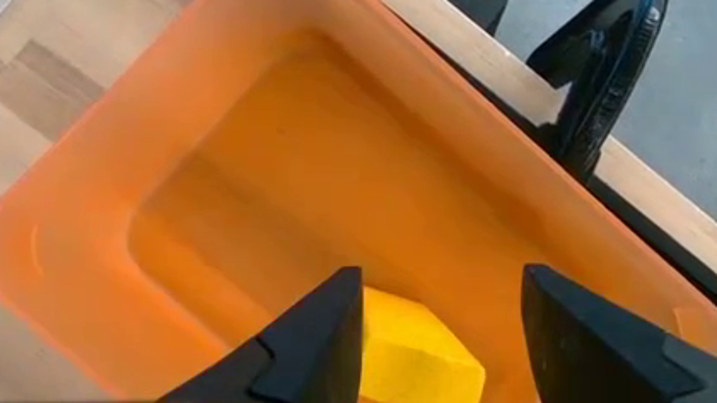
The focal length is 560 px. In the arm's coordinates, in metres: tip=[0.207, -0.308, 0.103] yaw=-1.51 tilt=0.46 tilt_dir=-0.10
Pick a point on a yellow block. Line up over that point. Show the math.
Yellow block: at (422, 369)
Where the gripper would land: (399, 265)
Offset right in the picture ≈ -0.002 m
Offset up in the picture ≈ -0.020 m
Picture right, in the arm's axes = (cos(yaw), sin(yaw)) = (cos(-1.51), sin(-1.51)) = (0.061, -0.998)
Picture up, in the arm's axes = (-sin(yaw), cos(yaw)) = (0.998, 0.061)
Move = offset right * picture right + offset up * picture up = -0.002 * (0.061, -0.998) + (-0.020) * (0.998, 0.061) = (-0.020, 0.001) m
Target = tip + move = (0.207, -0.308) + (-0.020, 0.001) = (0.187, -0.307) m
Distance to move = sqrt((-0.020)^2 + 0.001^2) = 0.02002 m
Lined up before moving (within 0.02 m)? 0.02002 >= 0.02, so no
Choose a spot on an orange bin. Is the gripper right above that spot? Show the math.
Orange bin: at (289, 154)
Where the gripper would land: (399, 265)
Offset right in the picture ≈ -0.044 m
Offset up in the picture ≈ 0.044 m
Picture right, in the arm's axes = (cos(yaw), sin(yaw)) = (cos(-1.51), sin(-1.51)) = (0.061, -0.998)
Picture up, in the arm's axes = (-sin(yaw), cos(yaw)) = (0.998, 0.061)
Move = offset right * picture right + offset up * picture up = -0.044 * (0.061, -0.998) + 0.044 * (0.998, 0.061) = (0.041, 0.047) m
Target = tip + move = (0.207, -0.308) + (0.041, 0.047) = (0.248, -0.261) m
Distance to move = sqrt(0.041^2 + 0.047^2) = 0.062 m
Lined up (within 0.02 m)? 0.062 >= 0.02, so no
